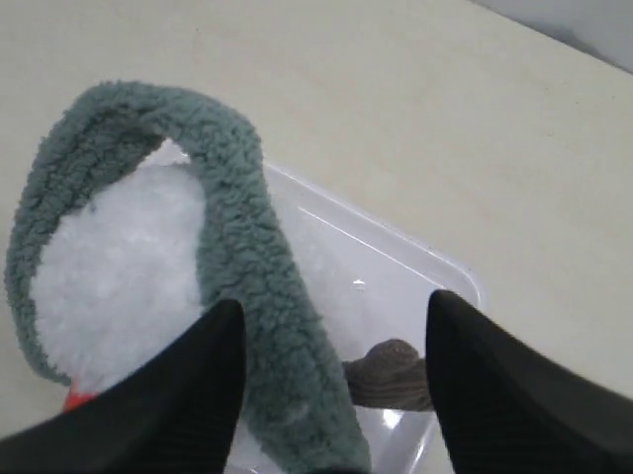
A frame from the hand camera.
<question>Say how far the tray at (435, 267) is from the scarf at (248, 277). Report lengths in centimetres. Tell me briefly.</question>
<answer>23.2cm or so.</answer>
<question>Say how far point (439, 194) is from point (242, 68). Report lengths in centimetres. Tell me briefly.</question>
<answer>19.0cm or so.</answer>
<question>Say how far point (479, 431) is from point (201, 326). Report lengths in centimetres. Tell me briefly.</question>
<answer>5.6cm or so.</answer>
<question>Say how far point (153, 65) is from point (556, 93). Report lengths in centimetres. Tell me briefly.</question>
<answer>32.7cm or so.</answer>
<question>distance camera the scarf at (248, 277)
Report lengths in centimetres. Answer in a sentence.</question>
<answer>It's 13.2cm away.</answer>
